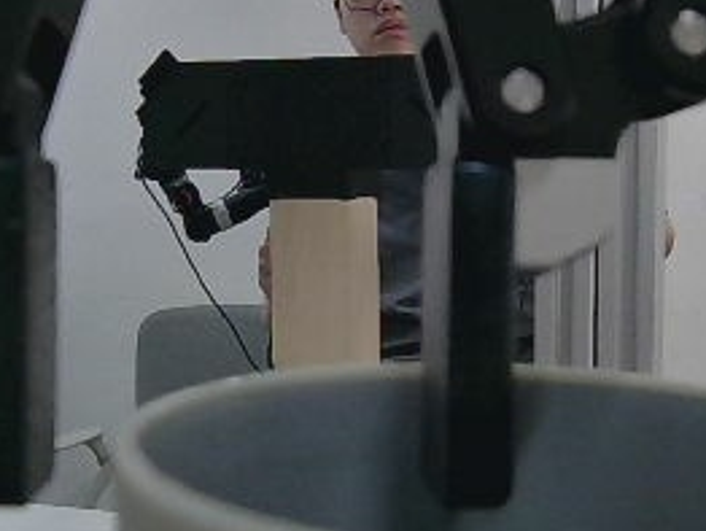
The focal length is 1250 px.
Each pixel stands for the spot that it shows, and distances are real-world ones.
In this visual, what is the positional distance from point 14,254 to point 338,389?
0.045 meters

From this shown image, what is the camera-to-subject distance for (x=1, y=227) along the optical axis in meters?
0.137

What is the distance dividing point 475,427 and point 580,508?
1.02 inches

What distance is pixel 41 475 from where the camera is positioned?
14.3 centimetres

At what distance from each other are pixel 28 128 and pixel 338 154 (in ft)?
3.922

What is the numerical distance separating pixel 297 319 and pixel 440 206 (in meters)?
1.228

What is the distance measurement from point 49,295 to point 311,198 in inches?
47.75

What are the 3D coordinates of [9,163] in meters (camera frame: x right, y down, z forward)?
(-0.038, -0.011, 0.139)

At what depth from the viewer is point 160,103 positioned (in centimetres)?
141.0

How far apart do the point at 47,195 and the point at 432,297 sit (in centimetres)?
4.6

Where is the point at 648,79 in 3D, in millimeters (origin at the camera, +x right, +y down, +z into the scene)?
(33, -21, 139)

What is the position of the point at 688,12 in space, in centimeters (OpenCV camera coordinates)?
(3.6, -2.7, 13.4)

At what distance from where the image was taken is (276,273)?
4.494 ft

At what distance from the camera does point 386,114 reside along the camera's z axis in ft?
4.283

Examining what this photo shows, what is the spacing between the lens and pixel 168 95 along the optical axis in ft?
4.607

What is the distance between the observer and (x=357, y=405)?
6.27 inches

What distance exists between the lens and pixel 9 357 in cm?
13.7

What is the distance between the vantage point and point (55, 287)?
14.4 centimetres
